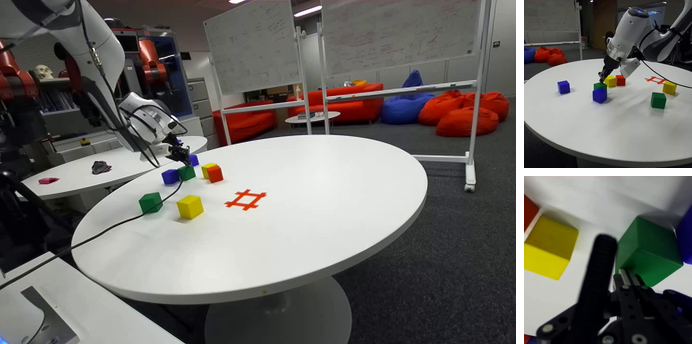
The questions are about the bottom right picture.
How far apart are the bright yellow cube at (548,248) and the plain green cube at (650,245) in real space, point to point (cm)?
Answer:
It comes to 10.4 cm.
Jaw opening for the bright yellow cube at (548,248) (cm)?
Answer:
Approximately 4.9 cm.
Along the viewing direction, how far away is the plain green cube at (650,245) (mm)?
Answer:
Close to 150 mm.
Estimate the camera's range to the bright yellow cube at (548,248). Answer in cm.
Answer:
I'd estimate 16.9 cm.
